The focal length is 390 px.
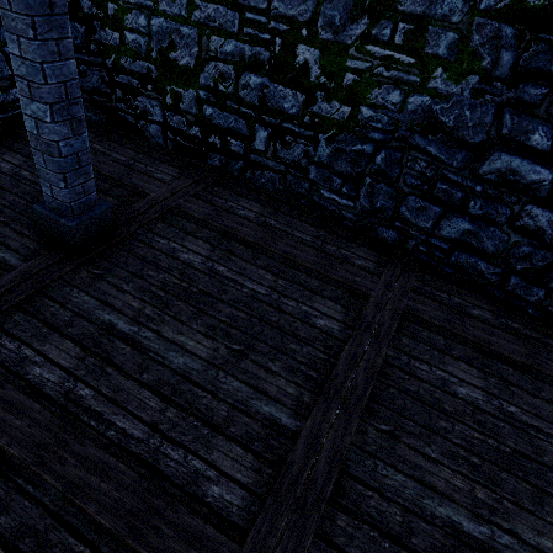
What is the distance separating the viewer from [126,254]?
13.6 feet

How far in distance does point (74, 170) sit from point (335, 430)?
3.23 m

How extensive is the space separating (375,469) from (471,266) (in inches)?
109

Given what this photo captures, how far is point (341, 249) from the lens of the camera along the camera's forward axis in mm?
4858

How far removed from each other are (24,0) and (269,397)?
11.1ft

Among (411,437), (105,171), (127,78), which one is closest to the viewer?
(411,437)

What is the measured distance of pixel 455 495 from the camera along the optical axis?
2.79m

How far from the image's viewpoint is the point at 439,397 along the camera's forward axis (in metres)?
3.41

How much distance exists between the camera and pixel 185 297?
12.5 ft

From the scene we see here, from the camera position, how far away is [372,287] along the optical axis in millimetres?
4336

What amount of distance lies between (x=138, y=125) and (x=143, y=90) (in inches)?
22.6

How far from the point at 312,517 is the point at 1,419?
2.16 metres

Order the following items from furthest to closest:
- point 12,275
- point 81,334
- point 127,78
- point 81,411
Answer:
point 127,78 > point 12,275 > point 81,334 > point 81,411

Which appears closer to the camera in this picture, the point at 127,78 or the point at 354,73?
the point at 354,73

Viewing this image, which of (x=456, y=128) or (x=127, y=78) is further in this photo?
(x=127, y=78)

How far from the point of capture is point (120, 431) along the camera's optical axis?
273 centimetres

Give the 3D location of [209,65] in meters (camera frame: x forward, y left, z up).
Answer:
(5.12, 0.87, 2.74)

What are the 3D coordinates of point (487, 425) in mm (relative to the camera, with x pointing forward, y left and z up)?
(3274, -1724, -1225)

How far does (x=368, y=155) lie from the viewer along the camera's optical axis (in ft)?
15.4

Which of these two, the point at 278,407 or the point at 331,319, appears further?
the point at 331,319

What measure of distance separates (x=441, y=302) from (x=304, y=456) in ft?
8.19

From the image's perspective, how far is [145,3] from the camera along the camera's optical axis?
5062 millimetres

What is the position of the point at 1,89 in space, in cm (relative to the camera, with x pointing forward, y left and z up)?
(537, 381, 259)
